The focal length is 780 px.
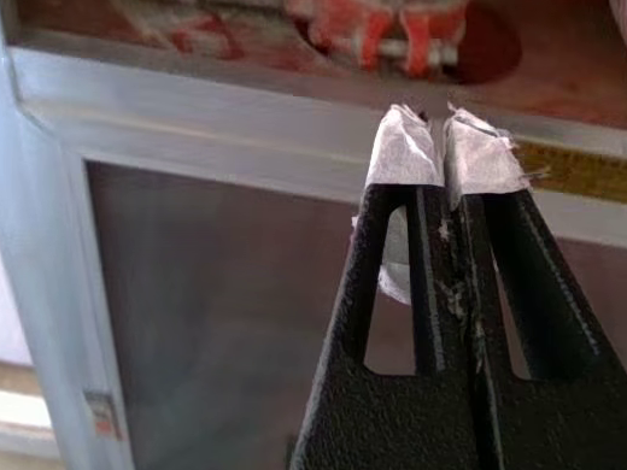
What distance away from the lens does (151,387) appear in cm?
68.6

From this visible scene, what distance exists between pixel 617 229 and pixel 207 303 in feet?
0.94

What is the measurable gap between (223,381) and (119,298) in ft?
0.42

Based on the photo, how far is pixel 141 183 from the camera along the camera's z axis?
484 mm

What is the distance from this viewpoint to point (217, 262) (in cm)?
53.3

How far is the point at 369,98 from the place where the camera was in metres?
0.41

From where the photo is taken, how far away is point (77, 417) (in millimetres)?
741

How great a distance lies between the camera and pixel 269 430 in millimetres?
733

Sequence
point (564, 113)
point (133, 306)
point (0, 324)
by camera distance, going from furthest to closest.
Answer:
point (0, 324) > point (133, 306) > point (564, 113)

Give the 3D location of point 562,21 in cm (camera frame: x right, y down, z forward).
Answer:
(16.5, -14.1, 49.4)

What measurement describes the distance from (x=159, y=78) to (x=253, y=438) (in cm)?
42.5

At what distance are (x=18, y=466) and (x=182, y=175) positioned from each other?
98.2 cm

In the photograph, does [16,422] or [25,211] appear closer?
[25,211]

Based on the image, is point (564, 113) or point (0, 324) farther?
point (0, 324)

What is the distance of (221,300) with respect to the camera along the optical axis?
569mm

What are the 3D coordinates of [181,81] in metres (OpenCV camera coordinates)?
(-0.069, -0.083, 0.418)

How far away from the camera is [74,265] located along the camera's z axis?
0.56 m
